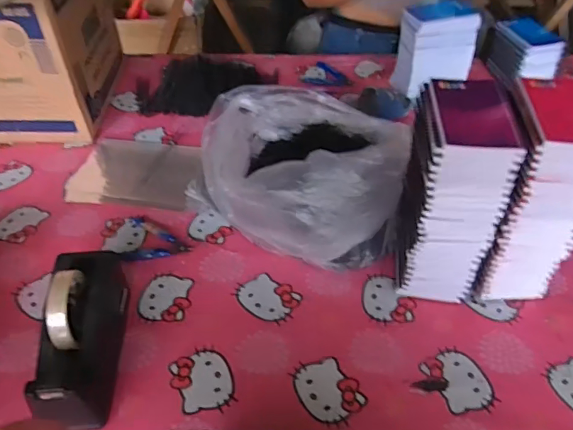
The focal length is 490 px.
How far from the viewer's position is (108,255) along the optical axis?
673mm

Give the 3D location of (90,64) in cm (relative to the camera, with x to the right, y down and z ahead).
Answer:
(-39.8, -30.4, 99.1)

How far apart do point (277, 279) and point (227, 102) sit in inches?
13.20

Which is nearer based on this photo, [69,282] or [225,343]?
[69,282]

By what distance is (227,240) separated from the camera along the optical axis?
2.598ft

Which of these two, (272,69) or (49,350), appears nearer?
(49,350)

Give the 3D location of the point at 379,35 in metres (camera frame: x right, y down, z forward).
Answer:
(0.236, -0.455, 1.238)

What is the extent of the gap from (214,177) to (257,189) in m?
0.099

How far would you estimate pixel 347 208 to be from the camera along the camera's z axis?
26.27 inches

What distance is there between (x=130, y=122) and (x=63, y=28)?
234mm

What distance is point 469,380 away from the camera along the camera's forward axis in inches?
24.37

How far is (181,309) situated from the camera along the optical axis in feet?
2.306

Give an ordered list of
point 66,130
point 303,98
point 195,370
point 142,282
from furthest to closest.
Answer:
1. point 66,130
2. point 303,98
3. point 142,282
4. point 195,370

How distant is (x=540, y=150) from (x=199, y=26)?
2200mm

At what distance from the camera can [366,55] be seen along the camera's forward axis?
4.154ft

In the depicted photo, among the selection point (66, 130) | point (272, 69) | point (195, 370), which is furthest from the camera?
point (272, 69)

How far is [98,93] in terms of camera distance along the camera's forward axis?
1.021m

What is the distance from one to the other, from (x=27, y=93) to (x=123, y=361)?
57.3cm

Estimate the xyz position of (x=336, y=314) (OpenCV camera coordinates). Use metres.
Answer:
(0.071, 0.141, 0.693)

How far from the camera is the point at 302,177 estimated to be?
0.645 m

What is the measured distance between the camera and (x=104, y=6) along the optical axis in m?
1.053

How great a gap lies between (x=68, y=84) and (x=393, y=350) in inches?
28.51

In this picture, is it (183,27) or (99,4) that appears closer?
(99,4)
